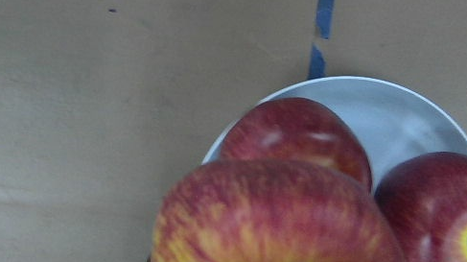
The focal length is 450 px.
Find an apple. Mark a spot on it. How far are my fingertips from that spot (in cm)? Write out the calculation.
Where the fingertips would meet: at (255, 250), depth ≈ 16.0 cm
Apple: at (264, 237), depth ≈ 9.4 cm
Ahead = object depth − fingertip depth = 9.4 − 16.0 = -6.6 cm
Right of the fingertips ≈ -0.3 cm
Down from the fingertips ≈ -2.6 cm
Total distance = √(ahead² + right² + down²) = √((-6.6)² + (-0.3)² + (-2.6)²) = 7.1 cm
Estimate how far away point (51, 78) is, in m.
0.26
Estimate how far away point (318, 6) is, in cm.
26.6
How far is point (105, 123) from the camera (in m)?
0.27
